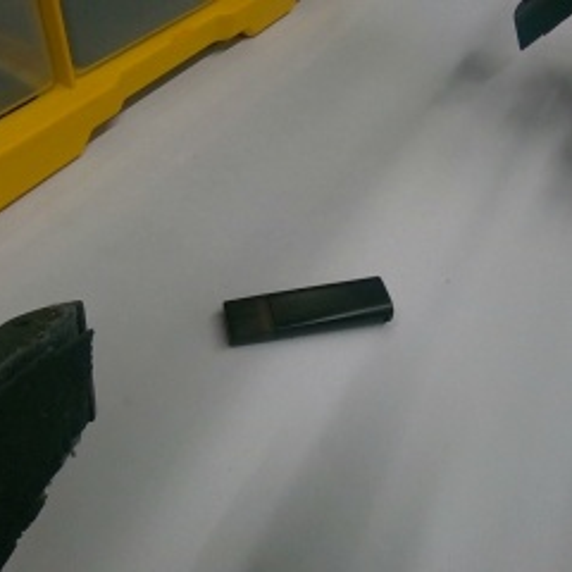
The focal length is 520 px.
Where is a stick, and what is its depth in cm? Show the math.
Pixel: (311, 313)
Opposite edges: (224, 324), (388, 297)
Apparent size = √((388 − 224)² + (324 − 297)²) = 166 px
True size ≈ 6.1 cm
Distance = focal length × true size / apparent size = 520 × 6.1 / 166 = 19.1 cm
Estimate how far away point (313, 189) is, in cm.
24.0
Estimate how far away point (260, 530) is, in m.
0.15
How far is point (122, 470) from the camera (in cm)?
15.1
